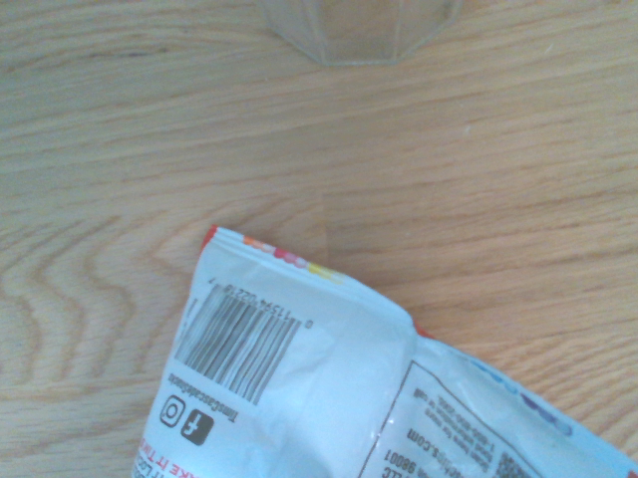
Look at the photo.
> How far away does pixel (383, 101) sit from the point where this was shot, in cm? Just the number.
18.9
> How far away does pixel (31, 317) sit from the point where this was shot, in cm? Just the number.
19.4
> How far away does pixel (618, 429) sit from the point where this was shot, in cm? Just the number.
17.7
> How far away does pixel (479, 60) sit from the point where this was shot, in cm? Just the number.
18.8
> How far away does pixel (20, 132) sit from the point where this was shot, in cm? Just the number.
19.8
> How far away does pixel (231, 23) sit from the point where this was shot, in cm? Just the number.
19.5
